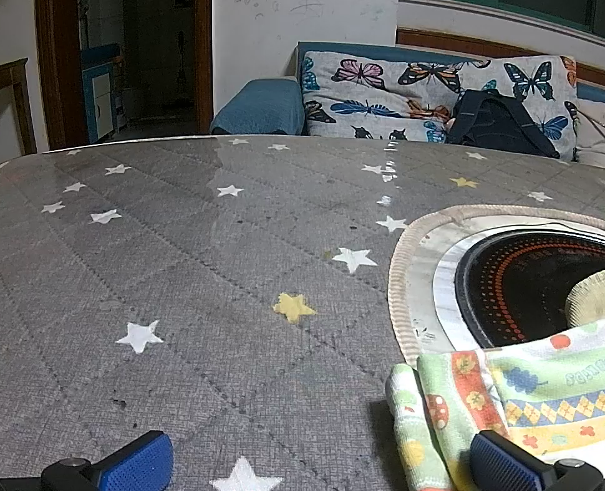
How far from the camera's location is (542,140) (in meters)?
1.483

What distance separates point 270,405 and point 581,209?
0.356 metres

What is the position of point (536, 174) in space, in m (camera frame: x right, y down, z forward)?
(0.252, -0.086, 0.458)

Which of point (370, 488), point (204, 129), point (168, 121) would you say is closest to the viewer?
point (370, 488)

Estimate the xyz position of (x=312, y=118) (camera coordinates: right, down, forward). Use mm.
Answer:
(32, -475, 1677)

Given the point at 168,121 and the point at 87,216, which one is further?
the point at 168,121

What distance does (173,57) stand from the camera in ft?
11.476

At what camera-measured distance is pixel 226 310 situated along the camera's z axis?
0.734ft

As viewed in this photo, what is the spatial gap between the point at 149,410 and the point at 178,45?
3854 mm

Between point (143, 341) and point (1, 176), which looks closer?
point (143, 341)

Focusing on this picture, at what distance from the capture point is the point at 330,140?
1.684ft

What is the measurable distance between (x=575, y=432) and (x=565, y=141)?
1864 millimetres

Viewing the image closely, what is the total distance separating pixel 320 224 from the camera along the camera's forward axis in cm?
31.2

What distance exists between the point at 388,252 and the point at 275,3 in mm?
1857

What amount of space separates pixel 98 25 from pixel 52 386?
13.731ft

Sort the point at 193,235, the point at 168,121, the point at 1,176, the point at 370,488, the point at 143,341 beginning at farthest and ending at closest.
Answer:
the point at 168,121 > the point at 1,176 > the point at 193,235 > the point at 143,341 > the point at 370,488

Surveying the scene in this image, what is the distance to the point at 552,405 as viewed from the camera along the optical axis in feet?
0.499

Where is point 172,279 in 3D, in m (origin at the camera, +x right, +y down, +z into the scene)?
(-0.072, 0.017, 0.250)

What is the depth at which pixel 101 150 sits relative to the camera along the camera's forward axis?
0.495 meters

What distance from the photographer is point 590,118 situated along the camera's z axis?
5.383 ft

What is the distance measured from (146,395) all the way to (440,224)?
23.3 centimetres

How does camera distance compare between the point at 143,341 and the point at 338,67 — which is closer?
the point at 143,341

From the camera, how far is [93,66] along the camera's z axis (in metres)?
2.778
